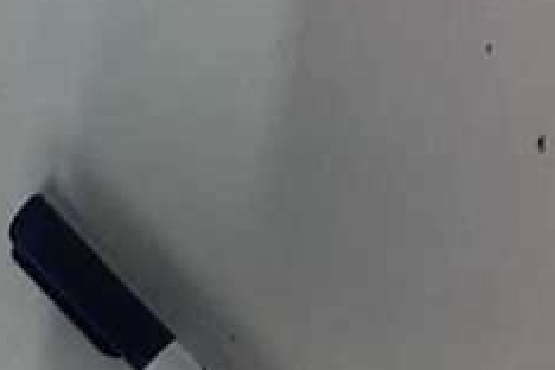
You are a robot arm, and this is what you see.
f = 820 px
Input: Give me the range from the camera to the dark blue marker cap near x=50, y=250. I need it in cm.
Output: Approximately 16.7 cm
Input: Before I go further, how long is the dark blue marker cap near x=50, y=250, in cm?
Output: Approximately 4.1 cm
